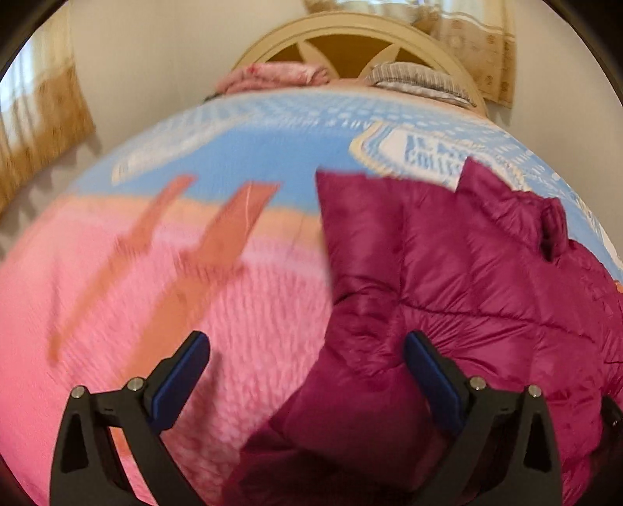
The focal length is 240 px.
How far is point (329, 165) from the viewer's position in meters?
0.260

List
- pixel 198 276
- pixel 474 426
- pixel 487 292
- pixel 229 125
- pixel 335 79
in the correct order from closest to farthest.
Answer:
pixel 474 426 < pixel 487 292 < pixel 198 276 < pixel 229 125 < pixel 335 79

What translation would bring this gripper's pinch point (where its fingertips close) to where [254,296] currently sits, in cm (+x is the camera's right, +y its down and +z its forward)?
(-3.1, -1.7, 1.2)

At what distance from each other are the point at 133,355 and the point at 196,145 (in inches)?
14.67

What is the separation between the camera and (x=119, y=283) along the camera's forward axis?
15.1 cm

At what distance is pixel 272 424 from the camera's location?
90 millimetres

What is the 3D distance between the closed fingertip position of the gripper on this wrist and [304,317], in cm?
0.6

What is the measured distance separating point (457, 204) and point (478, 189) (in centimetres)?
4.6

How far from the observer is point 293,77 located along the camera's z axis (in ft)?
2.748

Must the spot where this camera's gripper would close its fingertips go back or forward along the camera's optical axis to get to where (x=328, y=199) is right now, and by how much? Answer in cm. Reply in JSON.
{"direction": "forward", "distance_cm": 2.4}

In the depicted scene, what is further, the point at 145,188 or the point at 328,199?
the point at 145,188

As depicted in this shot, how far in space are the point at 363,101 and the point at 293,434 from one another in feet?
2.601

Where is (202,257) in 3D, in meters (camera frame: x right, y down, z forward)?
(-0.076, -0.007, 0.167)

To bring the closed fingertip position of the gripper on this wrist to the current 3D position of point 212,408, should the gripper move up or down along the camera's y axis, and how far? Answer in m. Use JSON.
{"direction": "down", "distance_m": 0.035}

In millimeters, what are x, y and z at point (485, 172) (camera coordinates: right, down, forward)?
(182, -95, 176)

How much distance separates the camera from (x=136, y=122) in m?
1.171

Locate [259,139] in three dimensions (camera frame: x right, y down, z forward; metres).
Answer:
(-0.073, -0.202, 0.338)

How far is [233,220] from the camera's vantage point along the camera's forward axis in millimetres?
195

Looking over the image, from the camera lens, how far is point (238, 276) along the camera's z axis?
0.153 m

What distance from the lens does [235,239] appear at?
179 mm

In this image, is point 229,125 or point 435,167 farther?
point 229,125

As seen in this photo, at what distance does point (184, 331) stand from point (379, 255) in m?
0.120

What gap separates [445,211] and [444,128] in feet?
1.487

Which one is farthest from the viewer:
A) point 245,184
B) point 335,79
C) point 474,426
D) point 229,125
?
point 335,79

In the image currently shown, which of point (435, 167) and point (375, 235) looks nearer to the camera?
point (375, 235)

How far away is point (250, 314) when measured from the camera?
13.4 centimetres

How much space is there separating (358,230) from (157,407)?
0.419 feet
